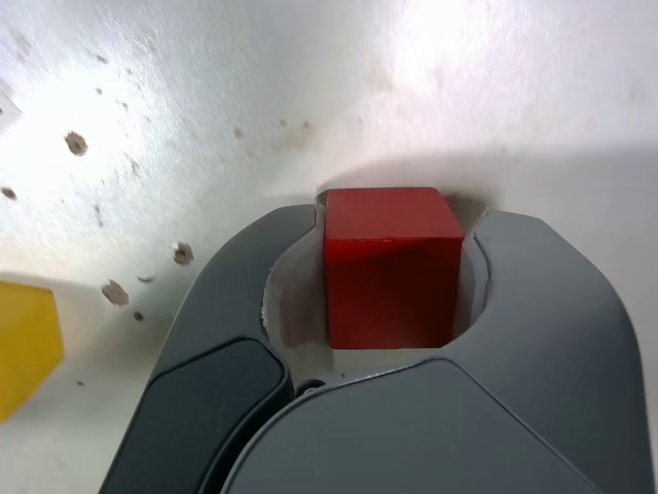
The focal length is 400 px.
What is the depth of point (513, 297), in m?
0.073
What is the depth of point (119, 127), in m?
0.139
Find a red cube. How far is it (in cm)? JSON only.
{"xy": [392, 268], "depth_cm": 11.0}
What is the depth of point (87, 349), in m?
0.188
